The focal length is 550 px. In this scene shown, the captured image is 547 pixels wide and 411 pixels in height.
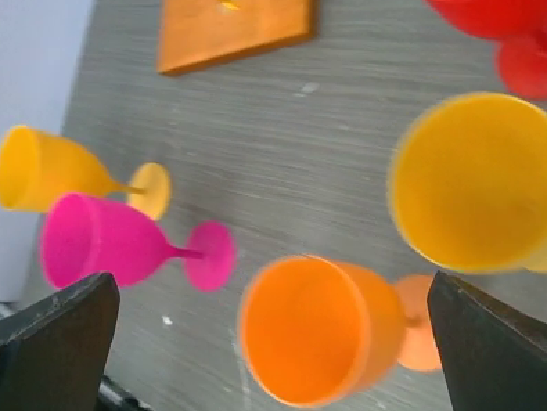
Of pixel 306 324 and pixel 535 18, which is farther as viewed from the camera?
pixel 306 324

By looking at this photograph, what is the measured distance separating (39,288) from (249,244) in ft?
1.36

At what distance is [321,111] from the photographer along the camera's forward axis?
1.683ft

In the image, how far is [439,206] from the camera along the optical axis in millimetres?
286

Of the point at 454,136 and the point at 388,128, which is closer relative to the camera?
the point at 454,136

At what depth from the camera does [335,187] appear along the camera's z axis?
0.49 m

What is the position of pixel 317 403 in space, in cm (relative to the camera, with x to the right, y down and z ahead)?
(2.3, 10.4, 28.2)

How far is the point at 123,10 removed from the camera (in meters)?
0.74

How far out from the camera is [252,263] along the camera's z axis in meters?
0.54

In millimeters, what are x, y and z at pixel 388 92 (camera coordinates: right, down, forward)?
(100, -98, 472)

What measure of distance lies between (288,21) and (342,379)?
0.36 m

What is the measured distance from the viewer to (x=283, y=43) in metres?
0.54

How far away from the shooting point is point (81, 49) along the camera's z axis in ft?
2.81

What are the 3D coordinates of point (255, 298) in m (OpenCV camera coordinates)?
(-0.011, 0.055, 0.322)

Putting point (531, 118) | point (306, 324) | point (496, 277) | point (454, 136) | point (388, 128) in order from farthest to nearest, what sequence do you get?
point (388, 128)
point (496, 277)
point (306, 324)
point (454, 136)
point (531, 118)

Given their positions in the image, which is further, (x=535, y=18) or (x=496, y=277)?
(x=496, y=277)

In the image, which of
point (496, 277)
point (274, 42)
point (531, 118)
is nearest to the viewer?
point (531, 118)

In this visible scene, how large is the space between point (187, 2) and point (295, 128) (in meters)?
0.22

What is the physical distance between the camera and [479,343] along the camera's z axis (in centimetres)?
11.2

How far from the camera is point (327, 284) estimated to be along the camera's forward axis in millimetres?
330

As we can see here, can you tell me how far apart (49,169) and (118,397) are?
0.957 ft

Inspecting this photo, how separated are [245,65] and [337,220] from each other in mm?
208

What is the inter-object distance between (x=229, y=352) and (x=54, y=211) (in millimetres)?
215
